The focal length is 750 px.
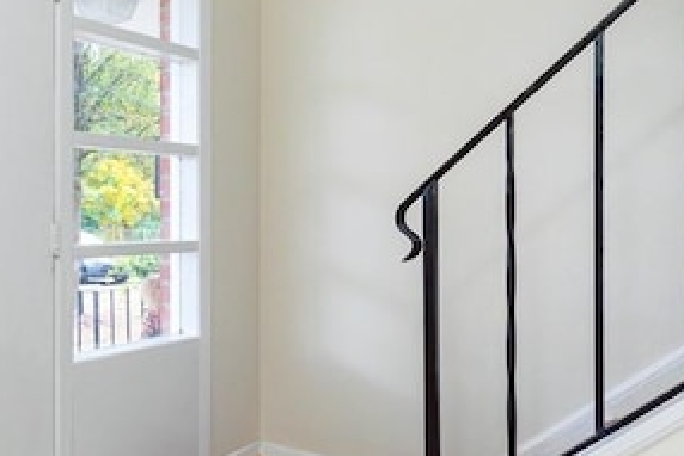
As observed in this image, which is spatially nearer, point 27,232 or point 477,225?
point 27,232

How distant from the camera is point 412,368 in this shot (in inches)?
106

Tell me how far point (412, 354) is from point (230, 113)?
3.49 feet

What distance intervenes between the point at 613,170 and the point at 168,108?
4.58 ft

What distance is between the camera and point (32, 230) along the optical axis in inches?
74.4

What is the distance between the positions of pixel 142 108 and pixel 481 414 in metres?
1.50

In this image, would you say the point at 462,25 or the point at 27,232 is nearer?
the point at 27,232

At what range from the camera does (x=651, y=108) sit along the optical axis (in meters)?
2.38

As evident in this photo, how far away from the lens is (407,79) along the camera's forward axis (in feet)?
8.77

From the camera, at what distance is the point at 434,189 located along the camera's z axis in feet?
5.26

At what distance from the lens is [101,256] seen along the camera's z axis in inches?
86.1

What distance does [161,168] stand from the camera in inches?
98.1

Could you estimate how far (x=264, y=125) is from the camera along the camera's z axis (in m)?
2.92

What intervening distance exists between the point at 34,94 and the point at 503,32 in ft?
4.89

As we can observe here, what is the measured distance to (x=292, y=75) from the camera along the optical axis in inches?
112

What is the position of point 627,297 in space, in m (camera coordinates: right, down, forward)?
(0.81, 0.20, 2.45)

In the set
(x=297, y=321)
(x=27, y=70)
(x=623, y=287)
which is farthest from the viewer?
(x=297, y=321)

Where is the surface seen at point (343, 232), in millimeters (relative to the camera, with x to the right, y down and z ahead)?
(-11, 15, 2791)

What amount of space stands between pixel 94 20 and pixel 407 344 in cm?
150

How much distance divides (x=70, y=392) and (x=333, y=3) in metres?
1.66

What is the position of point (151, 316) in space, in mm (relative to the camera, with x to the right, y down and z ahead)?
(-642, 298, 2459)

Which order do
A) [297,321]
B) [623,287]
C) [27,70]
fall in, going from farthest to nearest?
[297,321] > [623,287] > [27,70]
